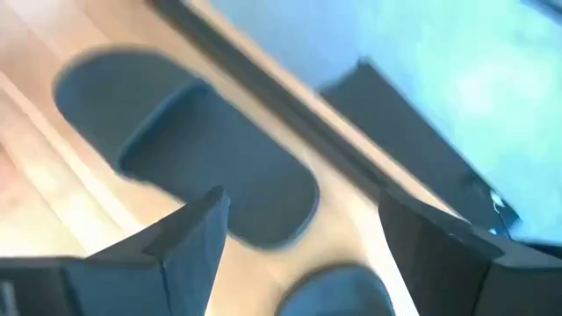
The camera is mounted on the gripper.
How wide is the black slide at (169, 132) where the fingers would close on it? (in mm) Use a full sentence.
To fit around the black slide at (169, 132), the fingers should spread 85 millimeters.
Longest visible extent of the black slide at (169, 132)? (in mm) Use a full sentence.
Measured end to end, the black slide at (169, 132) is approximately 235 millimeters.
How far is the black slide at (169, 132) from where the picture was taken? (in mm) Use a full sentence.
The range from the camera to the black slide at (169, 132) is 225 millimeters.
